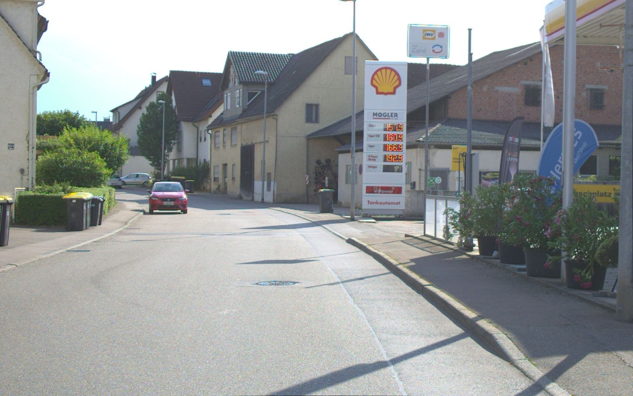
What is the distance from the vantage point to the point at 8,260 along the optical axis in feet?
66.5

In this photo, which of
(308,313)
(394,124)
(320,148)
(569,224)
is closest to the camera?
(308,313)

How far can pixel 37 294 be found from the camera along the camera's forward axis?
1519cm

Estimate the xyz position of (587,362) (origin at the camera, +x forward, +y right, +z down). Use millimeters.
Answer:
(9257, 2235, 1369)

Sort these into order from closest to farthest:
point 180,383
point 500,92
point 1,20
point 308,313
point 180,383, point 308,313, point 1,20, point 500,92

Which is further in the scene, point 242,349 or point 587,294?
point 587,294

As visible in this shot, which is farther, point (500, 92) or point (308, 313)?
point (500, 92)

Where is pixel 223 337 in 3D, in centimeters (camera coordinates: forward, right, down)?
(1102, -89, 139)

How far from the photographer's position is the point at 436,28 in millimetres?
27833

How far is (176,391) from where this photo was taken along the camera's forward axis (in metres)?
8.27

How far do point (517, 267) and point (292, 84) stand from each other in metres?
60.9

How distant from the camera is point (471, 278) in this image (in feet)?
53.5

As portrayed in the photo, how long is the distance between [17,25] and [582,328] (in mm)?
31226

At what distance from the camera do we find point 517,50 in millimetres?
71911

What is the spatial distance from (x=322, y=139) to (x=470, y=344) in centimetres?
6184

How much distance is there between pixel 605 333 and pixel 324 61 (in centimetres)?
6524

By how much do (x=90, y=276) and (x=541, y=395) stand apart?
11019 millimetres

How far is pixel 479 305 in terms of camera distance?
12911mm

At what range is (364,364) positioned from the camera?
9.54 metres

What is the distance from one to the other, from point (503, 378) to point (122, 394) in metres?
2.96

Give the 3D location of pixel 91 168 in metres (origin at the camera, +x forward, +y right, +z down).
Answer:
(49.51, -9.78, -1.13)

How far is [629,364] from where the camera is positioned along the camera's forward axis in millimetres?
9033

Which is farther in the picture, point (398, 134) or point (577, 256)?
point (398, 134)
